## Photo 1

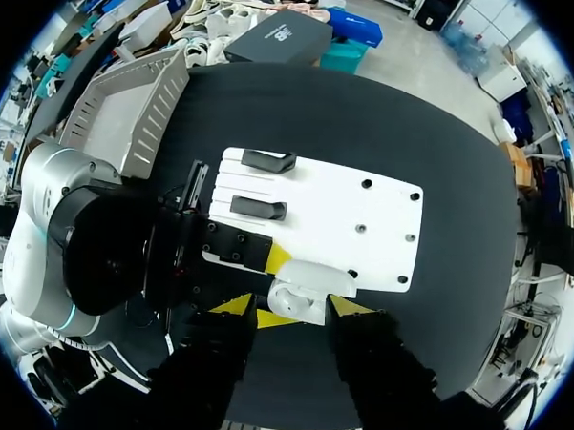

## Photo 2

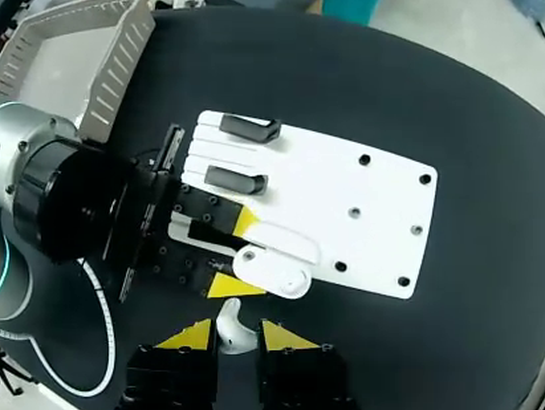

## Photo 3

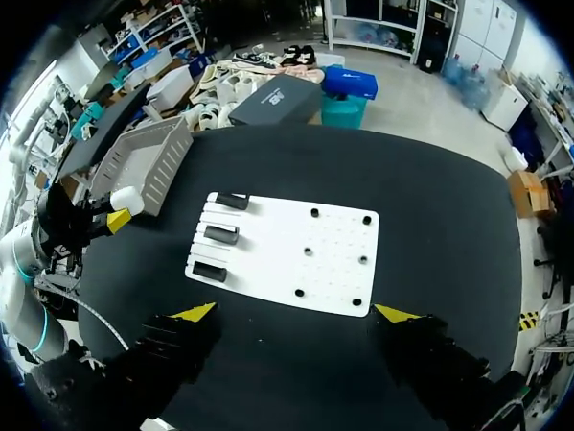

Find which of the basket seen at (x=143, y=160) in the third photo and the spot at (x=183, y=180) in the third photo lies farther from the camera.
the basket seen at (x=143, y=160) in the third photo
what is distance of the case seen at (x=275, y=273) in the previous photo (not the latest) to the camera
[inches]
6.5 in
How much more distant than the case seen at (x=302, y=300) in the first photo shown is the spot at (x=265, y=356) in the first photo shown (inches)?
5.3 in
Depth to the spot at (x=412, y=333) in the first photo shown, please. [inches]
9.5 in
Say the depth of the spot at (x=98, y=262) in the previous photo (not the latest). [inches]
12.6 in
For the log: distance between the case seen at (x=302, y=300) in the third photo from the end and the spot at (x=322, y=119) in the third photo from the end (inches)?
10.1 in
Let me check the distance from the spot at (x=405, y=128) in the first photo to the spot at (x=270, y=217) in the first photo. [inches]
10.4 in
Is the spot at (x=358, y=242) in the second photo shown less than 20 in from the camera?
yep
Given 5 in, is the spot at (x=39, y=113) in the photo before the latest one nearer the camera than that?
nope
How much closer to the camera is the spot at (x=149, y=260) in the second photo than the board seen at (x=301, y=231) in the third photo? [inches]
5.0 in
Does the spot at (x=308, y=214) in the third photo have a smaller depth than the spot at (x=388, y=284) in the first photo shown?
nope
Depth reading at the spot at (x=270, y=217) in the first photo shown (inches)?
9.5 in
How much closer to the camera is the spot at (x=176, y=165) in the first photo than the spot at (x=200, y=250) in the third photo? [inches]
1.7 in
